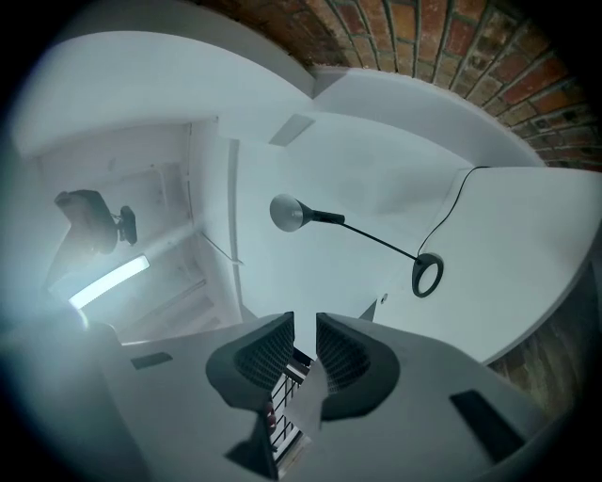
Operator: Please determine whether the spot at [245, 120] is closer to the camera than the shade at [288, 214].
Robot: No.
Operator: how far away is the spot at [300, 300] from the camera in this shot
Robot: Approximately 116.8 centimeters.
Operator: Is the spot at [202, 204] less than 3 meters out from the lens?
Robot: Yes.
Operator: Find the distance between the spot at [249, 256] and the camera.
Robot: Approximately 132.2 centimeters.
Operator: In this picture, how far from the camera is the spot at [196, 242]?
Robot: Approximately 195.7 centimeters.
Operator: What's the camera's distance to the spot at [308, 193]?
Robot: Approximately 75.3 centimeters.
